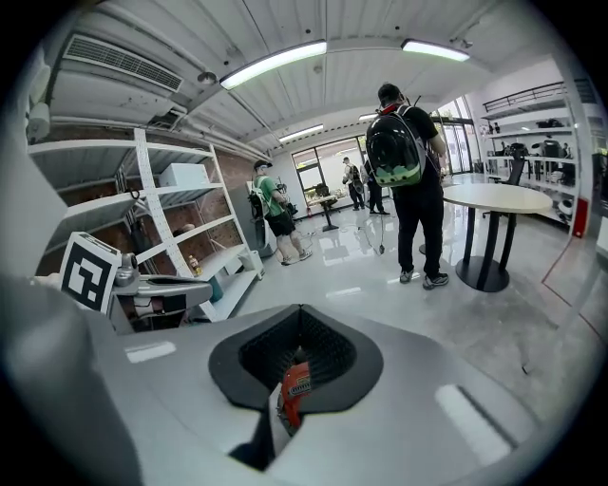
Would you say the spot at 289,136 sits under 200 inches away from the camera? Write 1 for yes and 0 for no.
1

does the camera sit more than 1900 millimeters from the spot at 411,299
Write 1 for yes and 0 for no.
0

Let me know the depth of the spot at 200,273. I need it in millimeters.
~1118 millimeters.

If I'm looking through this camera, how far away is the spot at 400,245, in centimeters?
~107.0 centimeters.

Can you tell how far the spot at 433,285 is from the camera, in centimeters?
~90.3 centimeters.

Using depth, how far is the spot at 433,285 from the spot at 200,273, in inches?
~78.7 inches.

